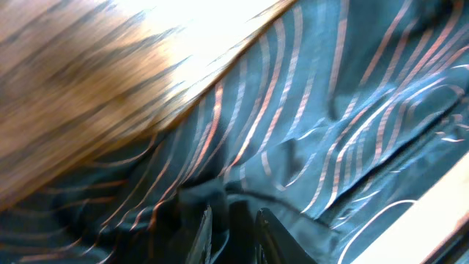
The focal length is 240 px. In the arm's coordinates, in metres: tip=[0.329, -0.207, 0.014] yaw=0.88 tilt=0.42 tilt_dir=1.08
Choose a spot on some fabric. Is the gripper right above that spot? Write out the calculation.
Fabric: at (325, 131)
Spot straight below the gripper: (218, 193)
Offset right in the picture ≈ 0.058 m
Offset up in the picture ≈ 0.022 m
Picture right, in the arm's axes = (cos(yaw), sin(yaw)) = (cos(0.88), sin(0.88)) = (0.637, 0.771)
Picture up, in the arm's axes = (-sin(yaw), cos(yaw)) = (-0.771, 0.637)
Move = offset right · picture right + offset up · picture up = 0.058 · (0.637, 0.771) + 0.022 · (-0.771, 0.637) = (0.020, 0.059) m
New position = tip + move = (0.329, -0.207) + (0.020, 0.059) = (0.349, -0.148) m
Length of the move = √(0.020² + 0.059²) = 0.062 m
Lined up (within 0.02 m)? 0.062 ≥ 0.02, so no
